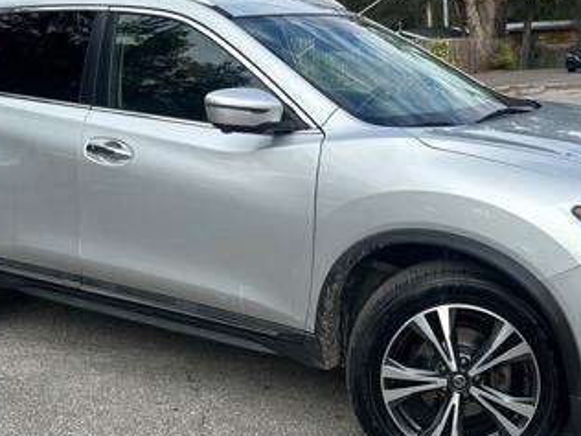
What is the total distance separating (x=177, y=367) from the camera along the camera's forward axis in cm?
423

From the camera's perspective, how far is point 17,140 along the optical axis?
404 cm

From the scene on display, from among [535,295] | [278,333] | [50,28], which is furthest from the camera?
[50,28]

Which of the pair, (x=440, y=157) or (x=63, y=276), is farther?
(x=63, y=276)

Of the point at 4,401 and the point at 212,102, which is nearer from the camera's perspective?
the point at 212,102

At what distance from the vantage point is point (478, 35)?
4166 centimetres

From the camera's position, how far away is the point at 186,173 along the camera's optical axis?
11.6 feet

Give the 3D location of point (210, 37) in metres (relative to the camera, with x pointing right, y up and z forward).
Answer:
(-0.33, 0.75, 3.65)

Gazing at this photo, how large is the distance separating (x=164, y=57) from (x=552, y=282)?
186 centimetres

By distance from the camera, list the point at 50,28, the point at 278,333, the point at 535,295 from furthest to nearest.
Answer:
the point at 50,28, the point at 278,333, the point at 535,295

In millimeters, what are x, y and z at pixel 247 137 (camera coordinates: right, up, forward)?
(-166, 311, 3415)

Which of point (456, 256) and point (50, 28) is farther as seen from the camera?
point (50, 28)

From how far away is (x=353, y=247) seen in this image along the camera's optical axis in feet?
10.5

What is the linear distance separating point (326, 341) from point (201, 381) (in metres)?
0.92

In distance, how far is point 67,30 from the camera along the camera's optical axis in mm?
4090

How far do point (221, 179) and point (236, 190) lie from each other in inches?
3.2

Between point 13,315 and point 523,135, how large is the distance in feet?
9.88

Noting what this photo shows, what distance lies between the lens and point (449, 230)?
9.88ft

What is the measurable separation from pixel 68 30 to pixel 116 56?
1.15 feet

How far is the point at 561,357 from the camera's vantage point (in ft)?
9.70

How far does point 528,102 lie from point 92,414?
246 centimetres

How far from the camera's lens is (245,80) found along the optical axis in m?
3.53

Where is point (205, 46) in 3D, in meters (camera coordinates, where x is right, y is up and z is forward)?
(-0.36, 0.71, 3.67)
